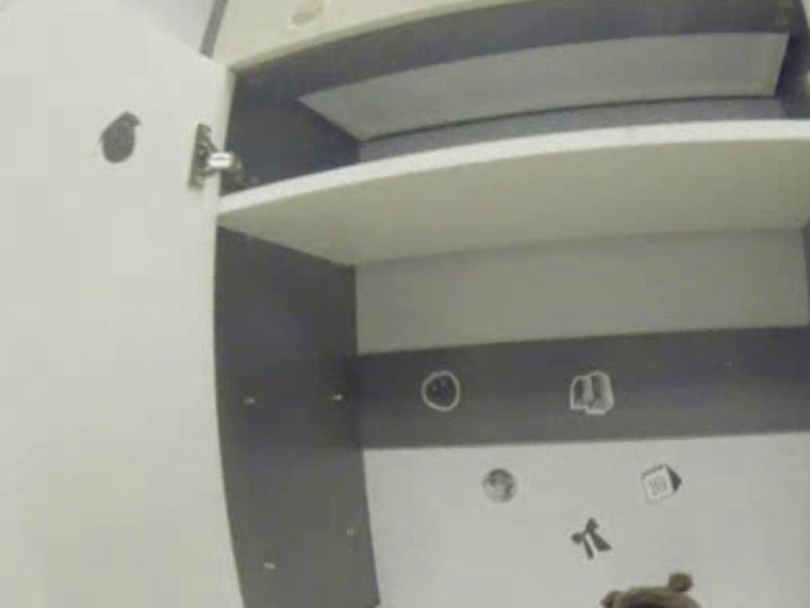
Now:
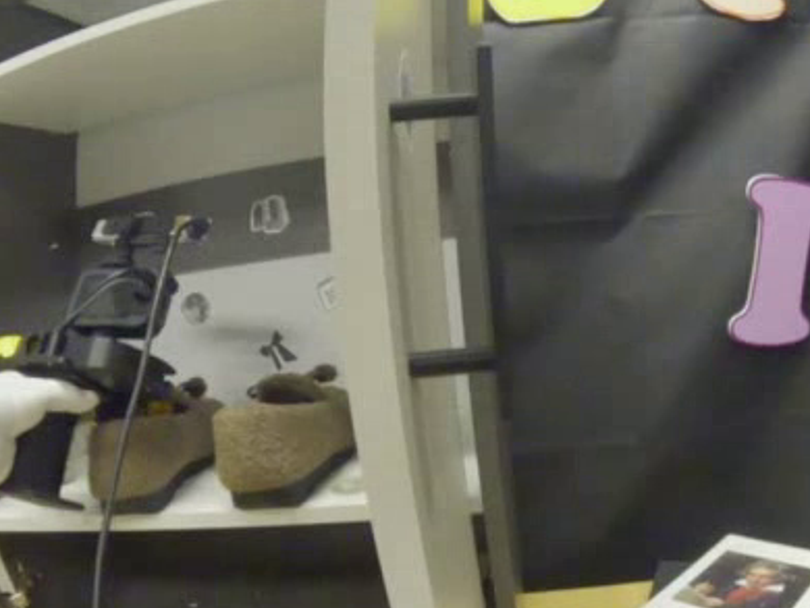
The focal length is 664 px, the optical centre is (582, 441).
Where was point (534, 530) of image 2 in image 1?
out of view
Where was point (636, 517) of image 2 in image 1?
out of view
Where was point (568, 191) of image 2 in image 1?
out of view
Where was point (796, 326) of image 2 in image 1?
out of view
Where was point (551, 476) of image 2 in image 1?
out of view
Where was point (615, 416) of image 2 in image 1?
out of view
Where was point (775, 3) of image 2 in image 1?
out of view
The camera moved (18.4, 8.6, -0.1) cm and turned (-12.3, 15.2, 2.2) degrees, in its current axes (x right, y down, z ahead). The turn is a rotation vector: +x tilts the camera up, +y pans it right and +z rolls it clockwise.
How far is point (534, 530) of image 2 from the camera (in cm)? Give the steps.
Same point in image 1: out of view, so can't triangulate
Depth by eye ~ 102.7 cm
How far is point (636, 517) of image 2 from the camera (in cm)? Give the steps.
Same point in image 1: out of view, so can't triangulate
Depth by eye ~ 104.6 cm
